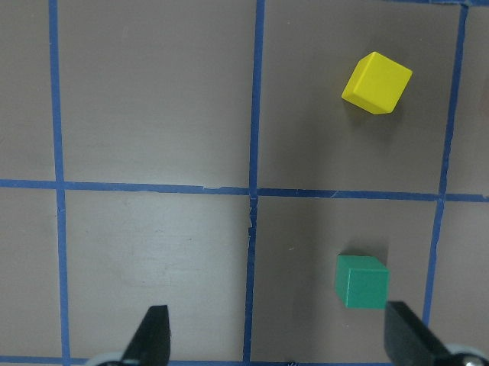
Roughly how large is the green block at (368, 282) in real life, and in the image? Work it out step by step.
Actual span ≈ 6.4 cm
Edge pixels: (335, 281), (387, 283)
Apparent span = √((387 − 335)² + (283 − 281)²) = 52 px
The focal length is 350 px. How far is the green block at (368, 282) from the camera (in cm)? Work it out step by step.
Distance = focal length × actual span / apparent span = 350 × 6.4 / 52 = 43.1 cm
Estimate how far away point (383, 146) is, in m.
0.45
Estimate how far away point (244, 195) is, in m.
0.45
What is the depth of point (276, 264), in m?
0.46
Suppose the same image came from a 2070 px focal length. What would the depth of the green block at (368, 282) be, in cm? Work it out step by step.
Distance = focal length × actual span / apparent span = 2070 × 6.4 / 52 = 254.8 cm
